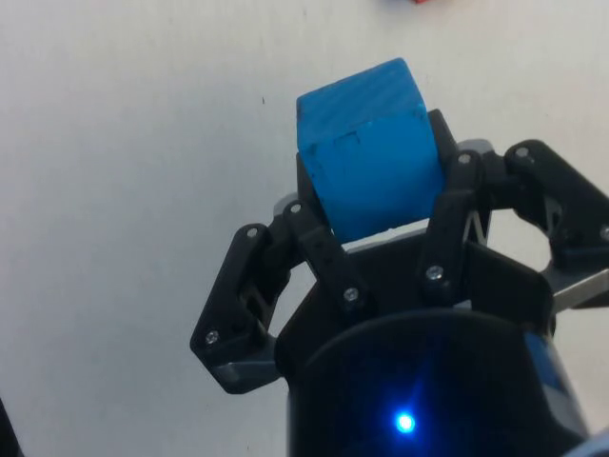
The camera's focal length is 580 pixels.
Operator: Distance from camera to the spot at pixel (204,383) minus distance to the spot at pixel (216,202): what is it? In cm, please.
Robot: 8.8 cm
Operator: Please tell me the depth of the spot at pixel (577,75) as seen from the camera. In cm, please.
Robot: 44.5 cm
Operator: which one is more distant the spot at pixel (183,403) or the spot at pixel (225,85)
Robot: The spot at pixel (183,403)
